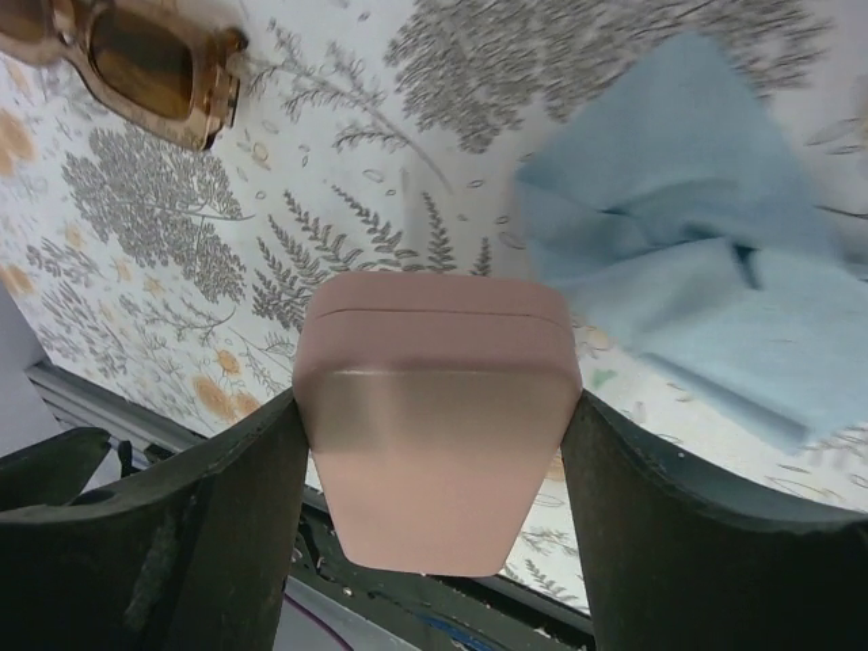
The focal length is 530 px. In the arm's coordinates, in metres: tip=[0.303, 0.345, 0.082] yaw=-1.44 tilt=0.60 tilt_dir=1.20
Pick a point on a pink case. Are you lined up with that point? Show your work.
Pink case: pixel (438, 385)
Going straight down, the gripper lands at: (433, 400)
Offset right in the picture ~ 0.011 m
Offset up in the picture ~ 0.020 m
Picture right, in the arm's axes = (cos(yaw), sin(yaw)) = (cos(-1.44), sin(-1.44)) = (0.130, -0.991)
Picture up, in the arm's axes = (-sin(yaw), cos(yaw)) = (0.991, 0.130)
Move = offset right * picture right + offset up * picture up = 0.011 * (0.130, -0.991) + 0.020 * (0.991, 0.130) = (0.021, -0.008) m
New position = tip + move = (0.303, 0.345) + (0.021, -0.008) = (0.324, 0.337) m
Distance to move = sqrt(0.021**2 + (-0.008)**2) = 0.022 m
Lined up (within 0.02 m)? 0.022 >= 0.02, so no
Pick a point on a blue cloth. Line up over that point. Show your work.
Blue cloth: pixel (673, 223)
Going straight down, the gripper lands at: (433, 400)
Offset right in the picture ~ 0.043 m
Offset up in the picture ~ 0.038 m
Picture right, in the arm's axes = (cos(yaw), sin(yaw)) = (cos(-1.44), sin(-1.44)) = (0.130, -0.991)
Picture up, in the arm's axes = (-sin(yaw), cos(yaw)) = (0.991, 0.130)
Move = offset right * picture right + offset up * picture up = 0.043 * (0.130, -0.991) + 0.038 * (0.991, 0.130) = (0.043, -0.038) m
New position = tip + move = (0.303, 0.345) + (0.043, -0.038) = (0.346, 0.307) m
Distance to move = sqrt(0.043**2 + (-0.038)**2) = 0.057 m
Already lined up (within 0.02 m)? 0.057 >= 0.02, so no
